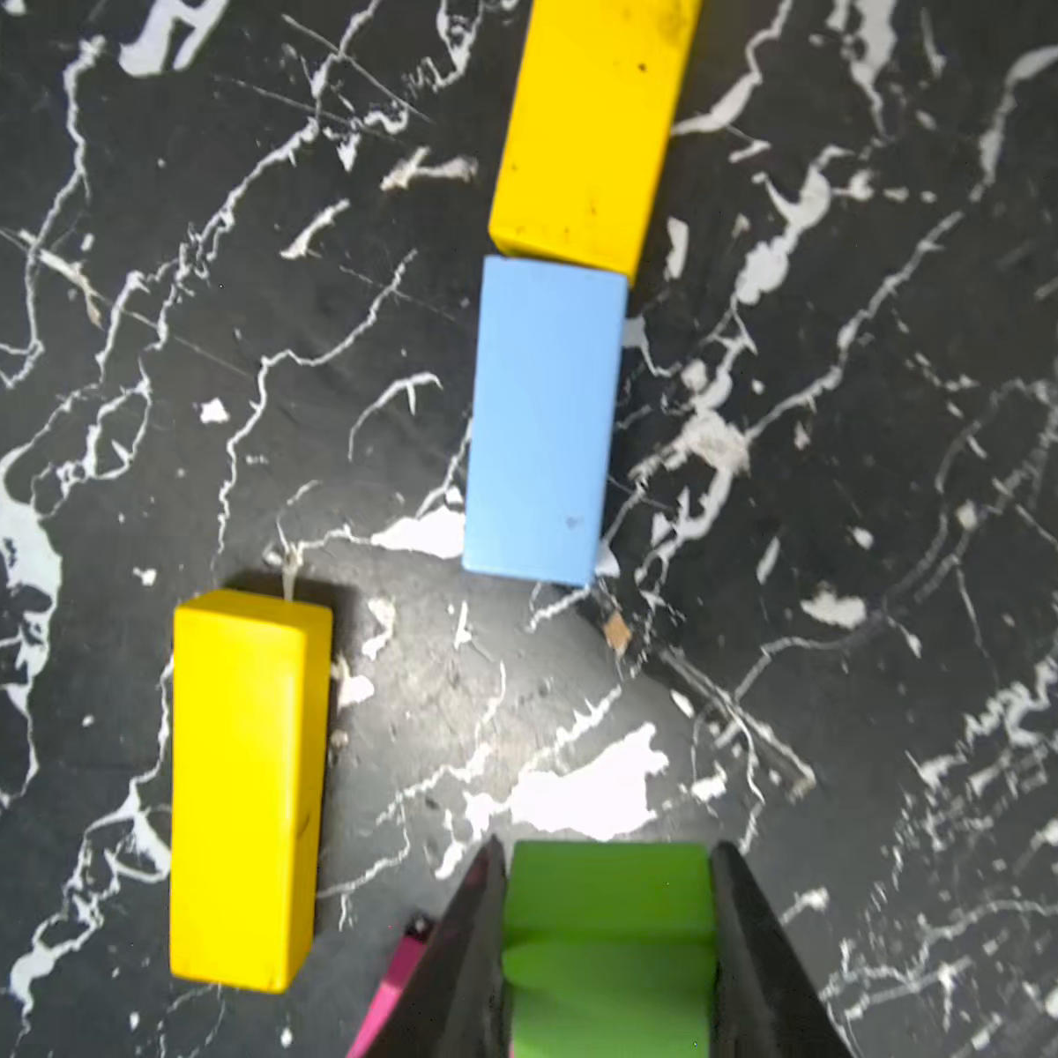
**Question:** width of the light blue block near (549, 324)? I need it in centimetres.
**Answer:** 2.8 cm

**Question:** From this vantage point, how far off is the light blue block near (549, 324)? I need it in centimetres.
**Answer:** 11.8 cm

